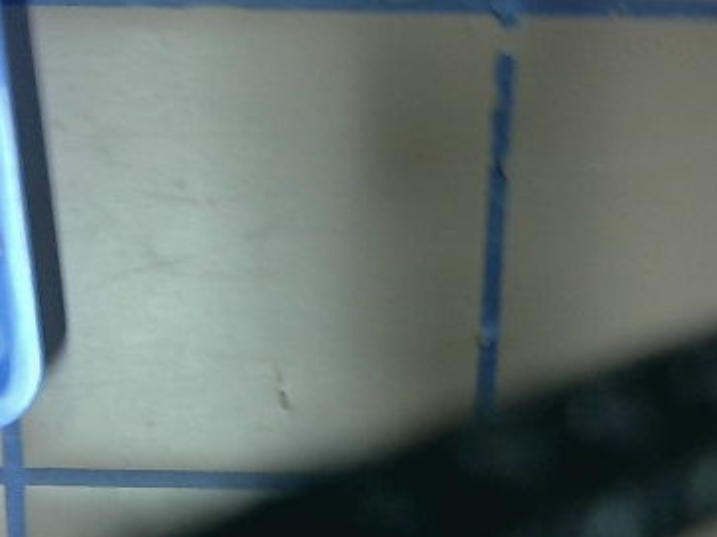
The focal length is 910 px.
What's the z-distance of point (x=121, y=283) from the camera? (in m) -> From the lens, point (x=121, y=283) is about 0.439 meters away.
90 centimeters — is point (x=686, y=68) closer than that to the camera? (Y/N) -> Y.
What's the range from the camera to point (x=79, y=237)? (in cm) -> In this image, the depth of point (x=79, y=237) is roughly 43.2 centimeters.
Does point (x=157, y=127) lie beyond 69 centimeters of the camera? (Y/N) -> N.
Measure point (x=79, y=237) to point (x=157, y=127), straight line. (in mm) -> The segment joining point (x=79, y=237) and point (x=157, y=127) has a length of 65 millimeters.
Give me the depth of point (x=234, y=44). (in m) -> Point (x=234, y=44) is at a depth of 0.419 meters.
